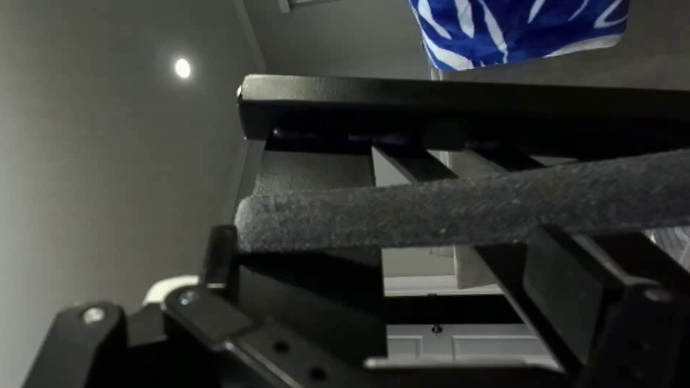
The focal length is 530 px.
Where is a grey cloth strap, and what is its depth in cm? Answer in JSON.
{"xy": [683, 187], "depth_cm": 15.3}
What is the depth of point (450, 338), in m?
3.320
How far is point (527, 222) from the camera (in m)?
0.160
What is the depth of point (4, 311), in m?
2.137
